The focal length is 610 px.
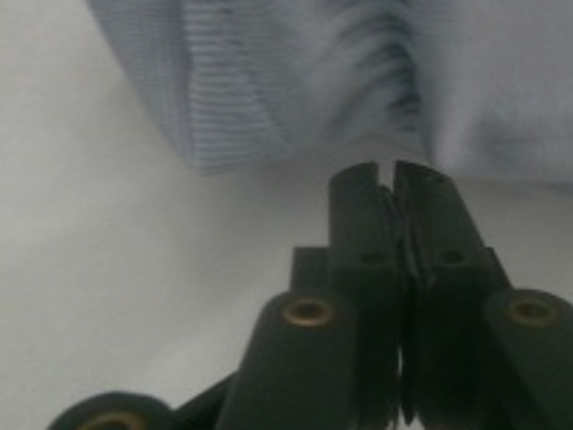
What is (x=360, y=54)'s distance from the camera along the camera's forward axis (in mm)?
89

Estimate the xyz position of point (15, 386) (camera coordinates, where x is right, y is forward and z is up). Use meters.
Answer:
(-0.052, 0.123, -0.033)

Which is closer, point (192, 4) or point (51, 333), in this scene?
point (192, 4)

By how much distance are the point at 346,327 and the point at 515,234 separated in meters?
0.10

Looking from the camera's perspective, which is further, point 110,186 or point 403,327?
point 110,186

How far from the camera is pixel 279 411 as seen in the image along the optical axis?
58mm

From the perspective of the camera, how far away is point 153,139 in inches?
5.67

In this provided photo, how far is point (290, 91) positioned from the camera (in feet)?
0.30

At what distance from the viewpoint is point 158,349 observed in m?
0.13

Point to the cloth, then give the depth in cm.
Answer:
(515, 9), 7.9 cm

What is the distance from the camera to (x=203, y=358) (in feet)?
0.43

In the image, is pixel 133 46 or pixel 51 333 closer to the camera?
pixel 133 46

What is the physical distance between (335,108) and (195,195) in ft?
0.18

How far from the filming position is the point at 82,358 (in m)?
0.13

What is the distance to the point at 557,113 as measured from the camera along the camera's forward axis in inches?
3.70

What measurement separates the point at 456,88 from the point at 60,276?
0.09m

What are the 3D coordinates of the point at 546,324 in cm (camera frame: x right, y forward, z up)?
(2.9, 6.8, -1.2)

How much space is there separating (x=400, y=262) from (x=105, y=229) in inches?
3.00
